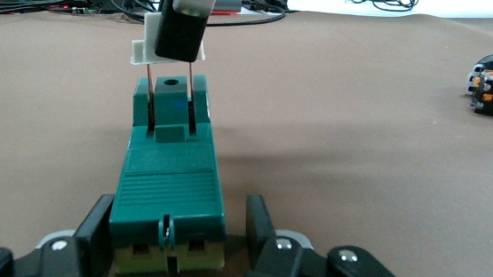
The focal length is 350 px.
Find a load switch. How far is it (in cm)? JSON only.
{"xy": [169, 185], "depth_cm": 14.3}
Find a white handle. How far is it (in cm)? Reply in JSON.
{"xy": [143, 50], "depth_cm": 18.7}
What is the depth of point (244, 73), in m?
0.353
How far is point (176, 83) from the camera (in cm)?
19.8
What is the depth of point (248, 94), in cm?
30.3
